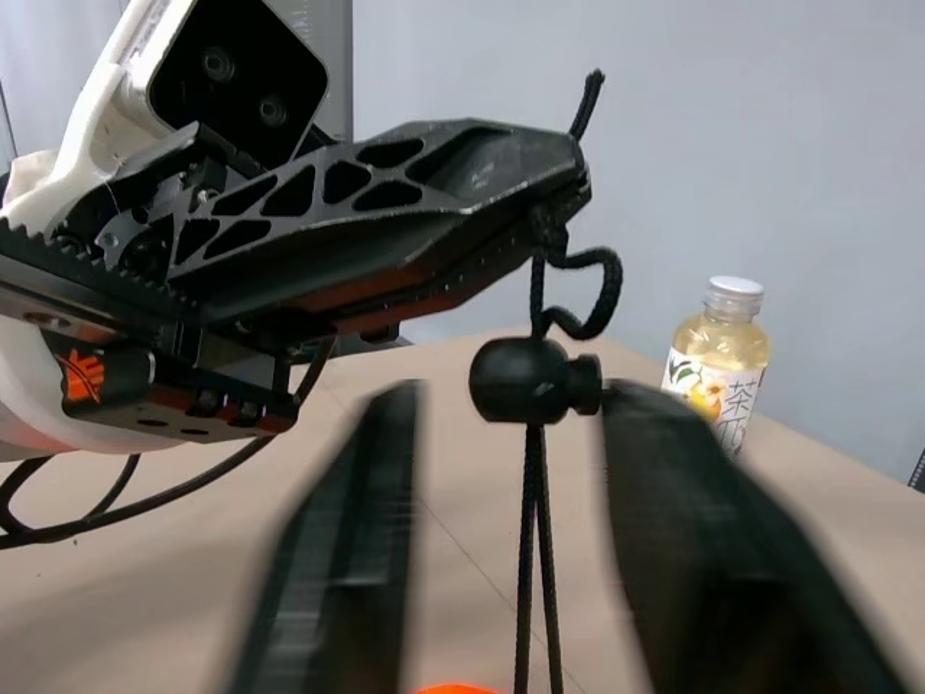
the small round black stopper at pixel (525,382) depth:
0.09 metres
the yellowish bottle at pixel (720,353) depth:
0.40 metres
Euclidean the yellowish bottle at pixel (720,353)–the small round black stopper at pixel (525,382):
0.36 metres
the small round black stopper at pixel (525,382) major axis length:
0.02 metres
